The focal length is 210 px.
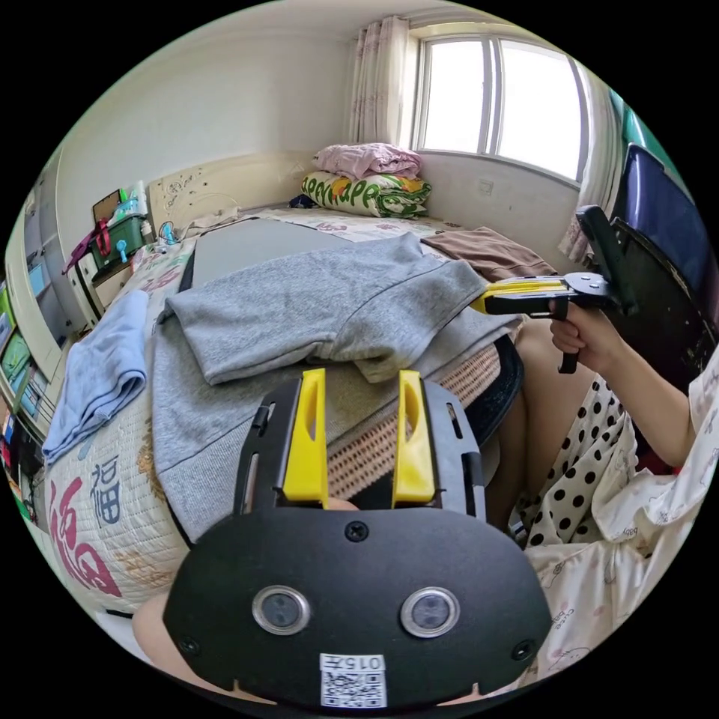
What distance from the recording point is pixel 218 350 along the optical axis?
0.726 ft

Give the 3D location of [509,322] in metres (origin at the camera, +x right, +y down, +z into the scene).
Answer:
(0.303, -0.091, 0.367)

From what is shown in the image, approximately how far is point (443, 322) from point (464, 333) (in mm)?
85

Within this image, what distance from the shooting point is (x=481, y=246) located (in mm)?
632

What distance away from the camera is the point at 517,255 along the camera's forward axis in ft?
1.920

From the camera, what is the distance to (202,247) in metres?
0.724

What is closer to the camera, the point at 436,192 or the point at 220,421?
the point at 220,421

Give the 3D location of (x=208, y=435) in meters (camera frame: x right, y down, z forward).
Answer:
(-0.152, 0.067, 0.167)

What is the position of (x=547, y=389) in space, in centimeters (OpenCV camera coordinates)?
(31.8, 3.9, 27.9)

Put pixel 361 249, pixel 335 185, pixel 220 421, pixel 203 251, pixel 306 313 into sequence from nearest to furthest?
pixel 220 421
pixel 306 313
pixel 361 249
pixel 203 251
pixel 335 185

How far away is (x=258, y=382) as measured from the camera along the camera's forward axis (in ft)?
0.704

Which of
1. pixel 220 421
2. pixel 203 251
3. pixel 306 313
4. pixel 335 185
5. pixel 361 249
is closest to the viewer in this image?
pixel 220 421

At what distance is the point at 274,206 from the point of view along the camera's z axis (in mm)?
1721

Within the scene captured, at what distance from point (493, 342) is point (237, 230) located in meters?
1.348

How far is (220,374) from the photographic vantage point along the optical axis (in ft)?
0.628

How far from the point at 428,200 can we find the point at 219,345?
1.968 m

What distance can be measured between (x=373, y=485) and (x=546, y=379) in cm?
34.1

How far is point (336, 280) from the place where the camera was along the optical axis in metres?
0.325

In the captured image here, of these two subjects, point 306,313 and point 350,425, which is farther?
point 306,313

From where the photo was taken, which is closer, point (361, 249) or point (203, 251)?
point (361, 249)

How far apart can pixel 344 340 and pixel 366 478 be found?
13.6 centimetres

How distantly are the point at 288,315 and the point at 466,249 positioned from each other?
680mm

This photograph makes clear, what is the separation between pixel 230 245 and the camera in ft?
2.217
